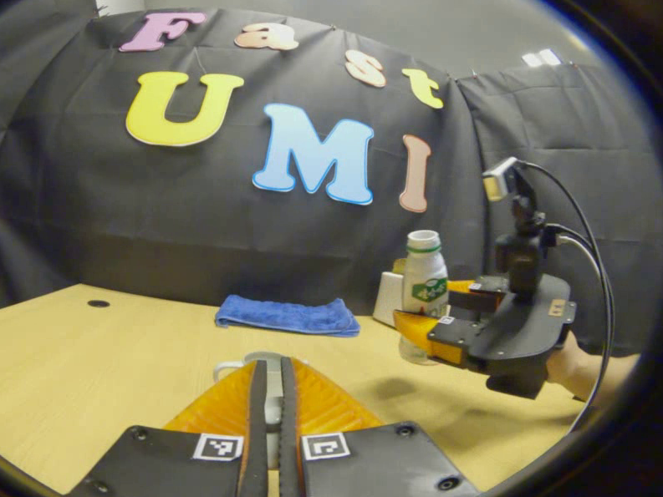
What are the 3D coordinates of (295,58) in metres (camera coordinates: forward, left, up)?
(0.713, 0.072, 0.756)

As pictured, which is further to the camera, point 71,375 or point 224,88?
point 224,88

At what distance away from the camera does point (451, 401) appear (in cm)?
32.6

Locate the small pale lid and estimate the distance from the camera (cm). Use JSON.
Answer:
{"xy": [272, 416], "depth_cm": 7.3}

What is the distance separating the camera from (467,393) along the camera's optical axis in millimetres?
347

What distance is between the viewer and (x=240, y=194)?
0.67 meters

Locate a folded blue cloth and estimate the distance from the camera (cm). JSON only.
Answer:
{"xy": [288, 315], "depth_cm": 63.1}

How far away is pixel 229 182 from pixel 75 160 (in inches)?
19.51

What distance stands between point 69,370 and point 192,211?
0.54 m

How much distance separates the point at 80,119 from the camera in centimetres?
44.4

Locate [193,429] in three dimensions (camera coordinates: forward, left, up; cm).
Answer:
(5.8, 3.9, -6.7)

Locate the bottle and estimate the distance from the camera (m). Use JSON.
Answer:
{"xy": [424, 272], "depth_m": 0.275}

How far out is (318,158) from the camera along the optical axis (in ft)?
2.47

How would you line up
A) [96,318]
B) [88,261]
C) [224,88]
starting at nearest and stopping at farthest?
[96,318]
[88,261]
[224,88]

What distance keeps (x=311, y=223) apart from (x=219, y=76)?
61.4 centimetres

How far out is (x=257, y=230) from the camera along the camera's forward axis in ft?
2.29

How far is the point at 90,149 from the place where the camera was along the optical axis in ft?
1.57

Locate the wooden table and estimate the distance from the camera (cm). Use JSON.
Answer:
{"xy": [66, 364], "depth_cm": 19.2}

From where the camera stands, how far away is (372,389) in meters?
0.36

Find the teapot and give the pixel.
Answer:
(233,367)

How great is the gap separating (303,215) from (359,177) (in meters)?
0.23

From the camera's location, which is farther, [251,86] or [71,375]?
[251,86]
